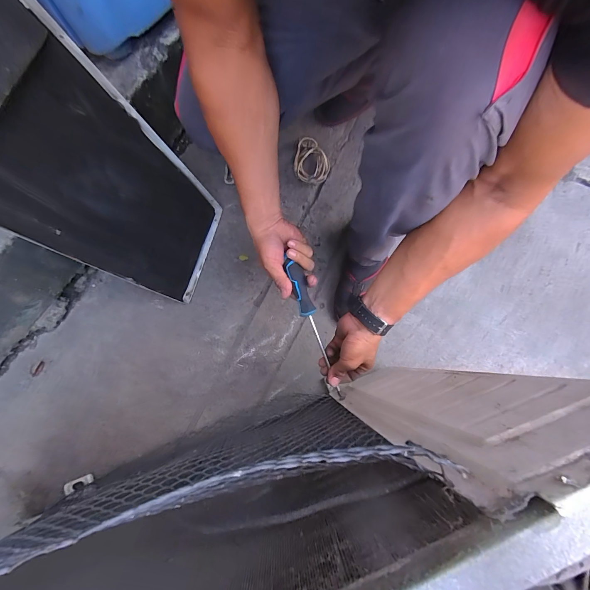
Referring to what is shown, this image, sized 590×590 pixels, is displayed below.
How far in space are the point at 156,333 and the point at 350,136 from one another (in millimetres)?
627

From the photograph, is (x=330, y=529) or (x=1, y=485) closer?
(x=330, y=529)

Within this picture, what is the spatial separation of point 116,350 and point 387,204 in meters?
0.62

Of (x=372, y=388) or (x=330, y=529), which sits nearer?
(x=330, y=529)

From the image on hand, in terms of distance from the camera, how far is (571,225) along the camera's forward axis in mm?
657

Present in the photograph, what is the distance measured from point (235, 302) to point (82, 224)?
32.6cm

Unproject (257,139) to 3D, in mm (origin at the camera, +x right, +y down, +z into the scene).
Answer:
(-51, -212, 414)

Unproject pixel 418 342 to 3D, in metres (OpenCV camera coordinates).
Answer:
(0.274, 0.106, 0.675)

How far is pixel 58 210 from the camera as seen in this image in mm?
408

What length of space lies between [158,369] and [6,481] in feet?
1.13

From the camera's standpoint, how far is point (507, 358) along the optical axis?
2.195 ft

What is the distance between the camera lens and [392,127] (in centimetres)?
27.2

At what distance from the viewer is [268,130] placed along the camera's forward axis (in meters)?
0.42

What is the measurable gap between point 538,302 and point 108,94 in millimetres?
894

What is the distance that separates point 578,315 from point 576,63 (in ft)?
2.17

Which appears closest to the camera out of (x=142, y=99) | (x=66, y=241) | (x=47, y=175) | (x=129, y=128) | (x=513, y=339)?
(x=47, y=175)

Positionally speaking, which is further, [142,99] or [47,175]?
[142,99]

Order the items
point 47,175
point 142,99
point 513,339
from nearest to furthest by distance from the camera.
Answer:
point 47,175
point 142,99
point 513,339

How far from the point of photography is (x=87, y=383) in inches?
25.44

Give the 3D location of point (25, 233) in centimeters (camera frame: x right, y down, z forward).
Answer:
(-33.6, -7.6, 37.9)

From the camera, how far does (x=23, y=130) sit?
350 mm

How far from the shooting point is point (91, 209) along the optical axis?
44.9 cm

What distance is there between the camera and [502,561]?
12.2 centimetres
